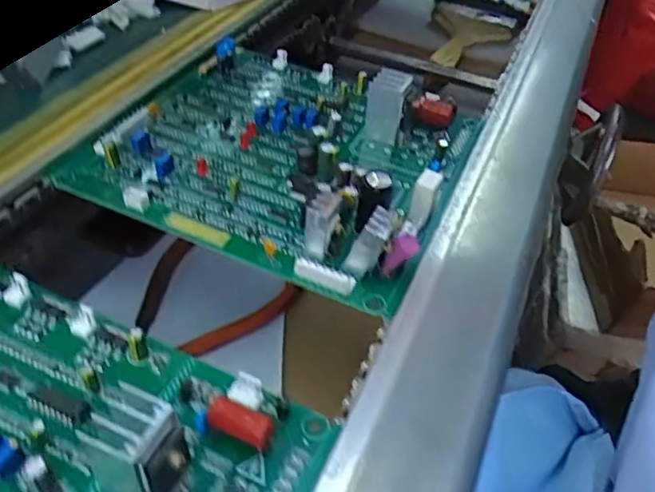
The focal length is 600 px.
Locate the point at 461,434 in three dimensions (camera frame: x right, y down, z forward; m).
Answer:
(0.046, 0.065, 0.208)

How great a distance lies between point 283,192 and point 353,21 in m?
0.43

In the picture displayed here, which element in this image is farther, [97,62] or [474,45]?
[474,45]

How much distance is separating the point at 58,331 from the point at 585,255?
0.52 meters

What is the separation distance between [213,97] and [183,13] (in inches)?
4.52

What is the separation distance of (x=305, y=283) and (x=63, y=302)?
101 mm

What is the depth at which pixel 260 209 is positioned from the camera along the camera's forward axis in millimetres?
301

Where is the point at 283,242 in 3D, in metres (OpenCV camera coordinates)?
(-0.021, -0.002, 0.285)

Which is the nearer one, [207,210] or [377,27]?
[207,210]

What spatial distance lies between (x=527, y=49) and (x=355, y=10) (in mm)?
265

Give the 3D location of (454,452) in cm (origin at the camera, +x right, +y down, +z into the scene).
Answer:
(4.2, 6.9, 20.1)

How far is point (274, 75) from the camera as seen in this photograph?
401 mm

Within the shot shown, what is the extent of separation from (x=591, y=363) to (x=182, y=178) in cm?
49.3

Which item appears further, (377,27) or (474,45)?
(377,27)

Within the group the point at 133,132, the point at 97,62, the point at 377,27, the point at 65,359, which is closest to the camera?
the point at 65,359

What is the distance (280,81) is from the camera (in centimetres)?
39.6

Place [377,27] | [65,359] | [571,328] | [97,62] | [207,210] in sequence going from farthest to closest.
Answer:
1. [377,27]
2. [571,328]
3. [97,62]
4. [207,210]
5. [65,359]

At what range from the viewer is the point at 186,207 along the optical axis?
298mm

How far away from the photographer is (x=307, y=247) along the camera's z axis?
283mm

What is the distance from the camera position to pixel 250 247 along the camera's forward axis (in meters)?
0.28

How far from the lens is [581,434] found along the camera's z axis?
14.70 inches

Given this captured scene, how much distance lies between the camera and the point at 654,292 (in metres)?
0.53

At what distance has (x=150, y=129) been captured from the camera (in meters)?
0.33
